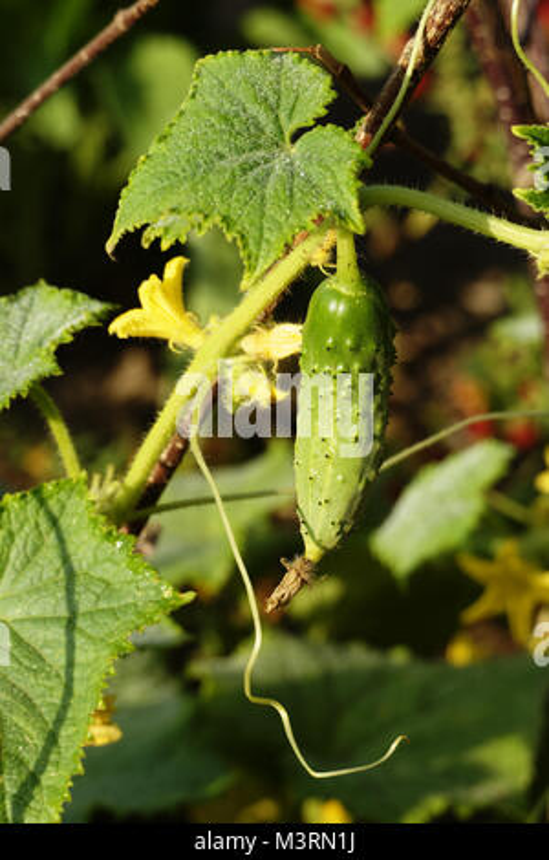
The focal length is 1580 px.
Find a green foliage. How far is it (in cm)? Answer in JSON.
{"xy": [246, 160], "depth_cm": 42.2}
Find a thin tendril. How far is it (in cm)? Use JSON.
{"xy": [260, 637], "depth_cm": 45.5}
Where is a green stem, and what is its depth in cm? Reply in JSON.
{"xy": [209, 365], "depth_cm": 46.9}
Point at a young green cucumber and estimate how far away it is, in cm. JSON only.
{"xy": [337, 410], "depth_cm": 43.9}
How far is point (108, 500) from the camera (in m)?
0.498
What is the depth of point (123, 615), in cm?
44.6
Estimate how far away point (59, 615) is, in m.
0.453
